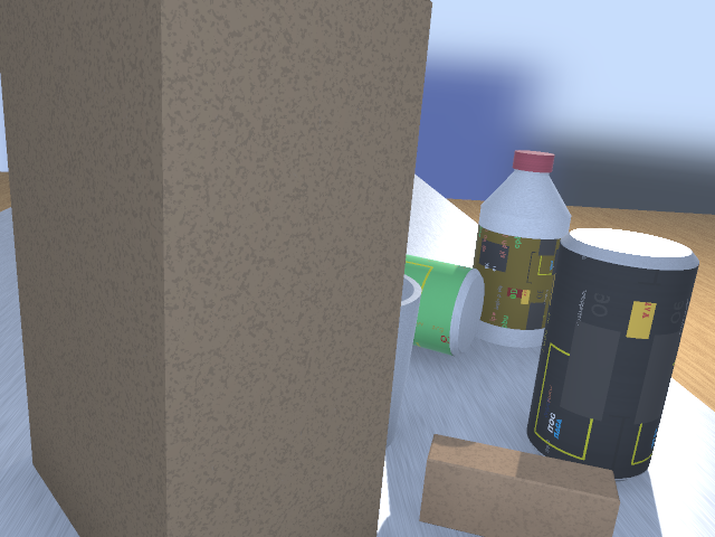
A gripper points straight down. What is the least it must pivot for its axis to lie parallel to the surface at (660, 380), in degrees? About 1 degree.
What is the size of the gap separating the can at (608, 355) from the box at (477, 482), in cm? About 3.7 cm.
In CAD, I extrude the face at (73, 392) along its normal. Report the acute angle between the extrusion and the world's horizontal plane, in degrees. About 0 degrees.
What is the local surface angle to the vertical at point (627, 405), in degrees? About 0 degrees.
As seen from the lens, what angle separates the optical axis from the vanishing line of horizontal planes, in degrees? About 17 degrees.
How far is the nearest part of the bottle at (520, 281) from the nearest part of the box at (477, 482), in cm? About 20.4 cm.
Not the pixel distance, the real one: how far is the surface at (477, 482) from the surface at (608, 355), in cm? About 9.2 cm.
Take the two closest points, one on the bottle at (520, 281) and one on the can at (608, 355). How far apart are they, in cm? About 10.8 cm.
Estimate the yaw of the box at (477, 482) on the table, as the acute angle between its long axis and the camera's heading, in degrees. About 77 degrees.
